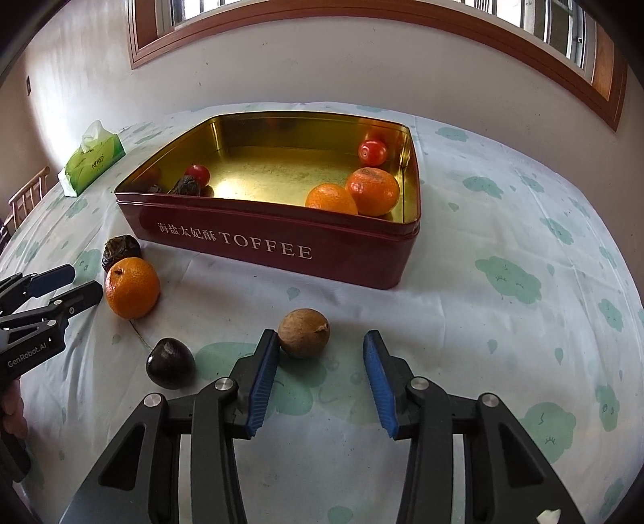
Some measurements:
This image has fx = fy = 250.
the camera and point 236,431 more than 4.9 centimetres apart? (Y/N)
Y
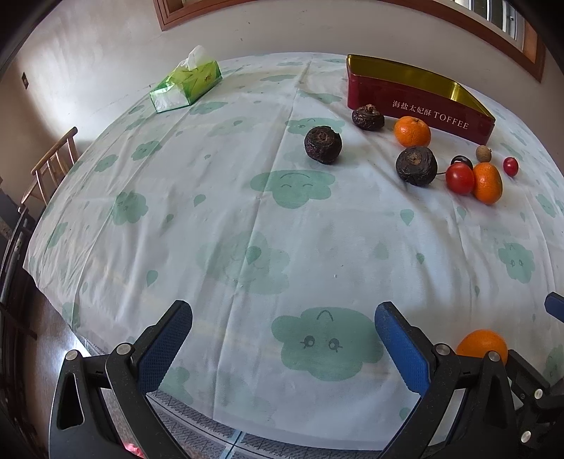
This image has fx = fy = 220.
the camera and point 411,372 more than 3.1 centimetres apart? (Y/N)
Y
